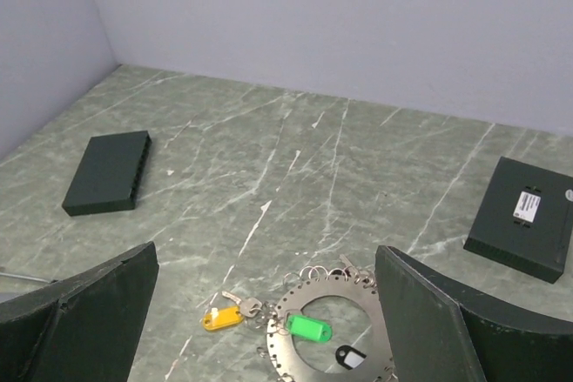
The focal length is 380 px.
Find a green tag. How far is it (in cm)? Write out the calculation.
Position in the image: (306, 326)
Edges: (286, 321), (331, 335)
Size in pixels = √((331 − 286)² + (335 − 321)²) = 47 px
Physical size ≈ 5.0 cm
Distance from the camera = focal length × physical size ÷ size in pixels = 380 × 5.0 ÷ 47 = 40.4 cm
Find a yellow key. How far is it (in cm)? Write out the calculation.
Position in the image: (221, 318)
Edges: (203, 321), (240, 314)
Size in pixels = √((240 − 203)² + (321 − 314)²) = 38 px
Physical size ≈ 4.4 cm
Distance from the camera = focal length × physical size ÷ size in pixels = 380 × 4.4 ÷ 38 = 44.0 cm
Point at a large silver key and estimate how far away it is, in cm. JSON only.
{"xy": [250, 304], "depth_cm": 43.6}
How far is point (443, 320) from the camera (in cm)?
8.6
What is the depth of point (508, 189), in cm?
48.2
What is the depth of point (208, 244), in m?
0.502
